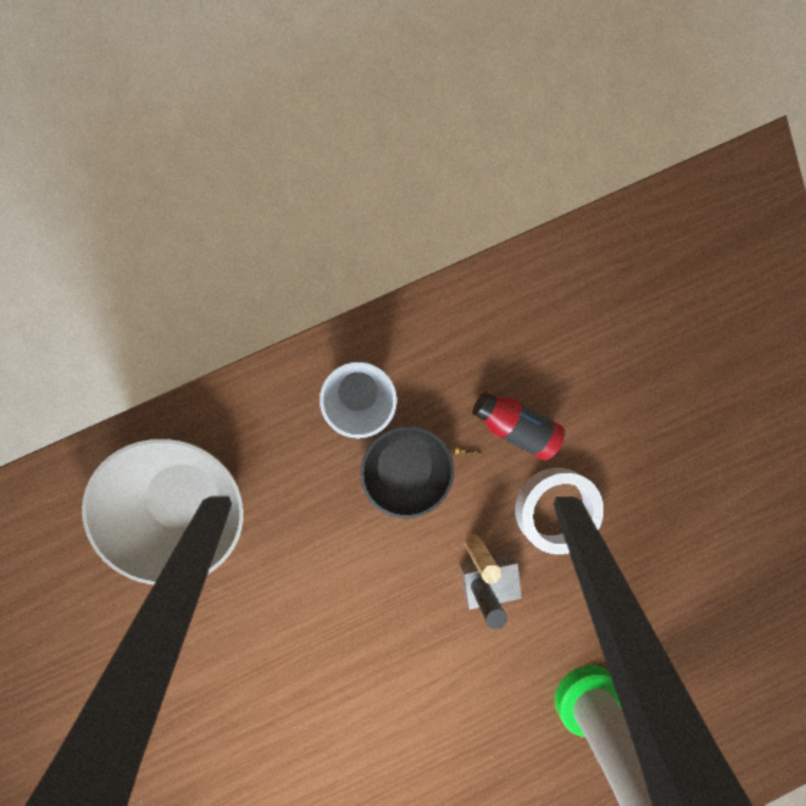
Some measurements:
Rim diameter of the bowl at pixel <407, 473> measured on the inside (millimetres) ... 97
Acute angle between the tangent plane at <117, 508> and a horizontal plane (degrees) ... 49
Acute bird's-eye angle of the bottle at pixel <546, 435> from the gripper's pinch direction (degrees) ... 28
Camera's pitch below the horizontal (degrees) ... 80
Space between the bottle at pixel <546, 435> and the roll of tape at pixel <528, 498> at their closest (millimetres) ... 23
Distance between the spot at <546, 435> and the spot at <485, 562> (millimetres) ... 153
